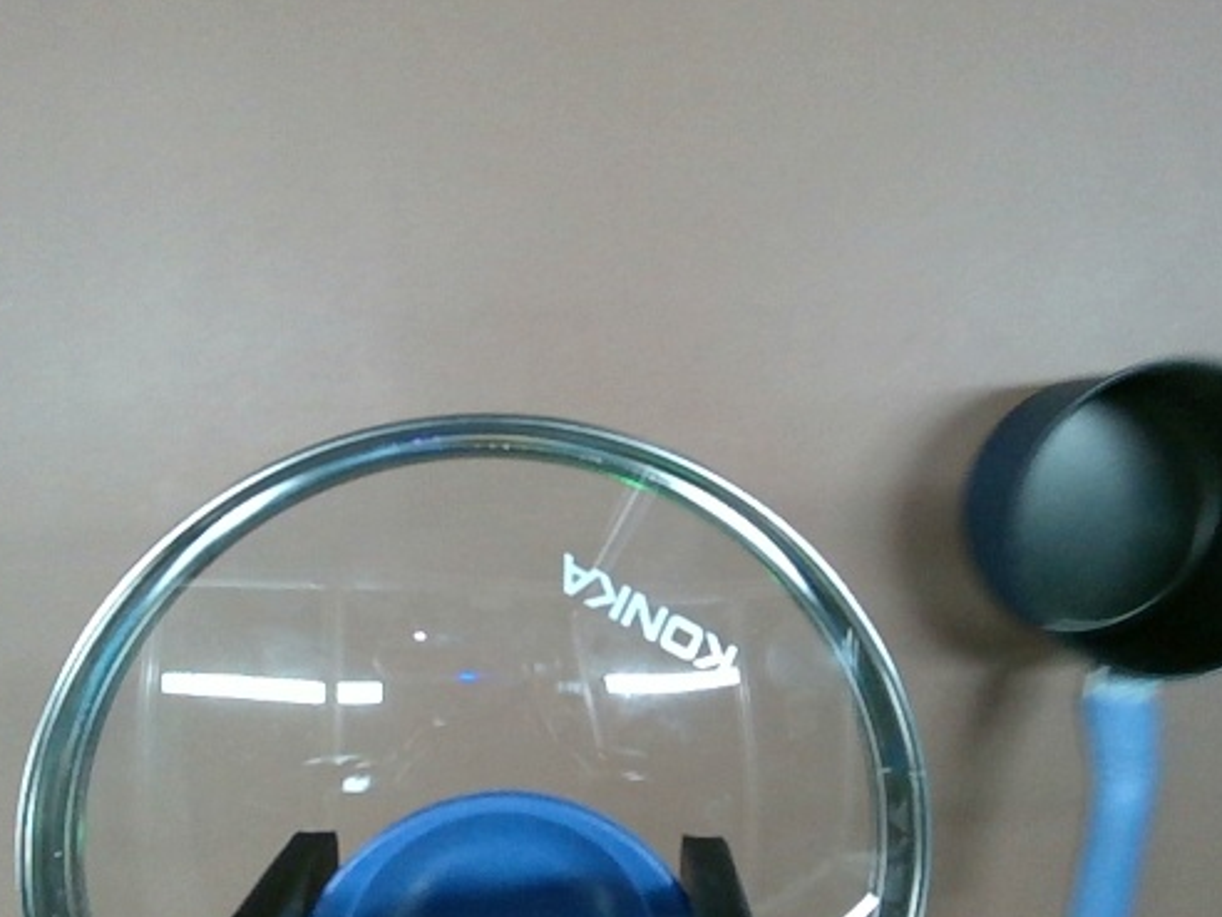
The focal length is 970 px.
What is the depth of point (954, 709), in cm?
59.3
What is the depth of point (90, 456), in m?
0.567
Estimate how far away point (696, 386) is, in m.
0.567
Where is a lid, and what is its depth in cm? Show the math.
Pixel: (423, 612)
Endpoints: (49, 705), (908, 710)
Apparent size = √((908 − 49)² + (710 − 705)²) = 859 px
Actual size ≈ 16.2 cm
Depth = focal length × actual size / apparent size = 970 × 16.2 / 859 = 18.3 cm
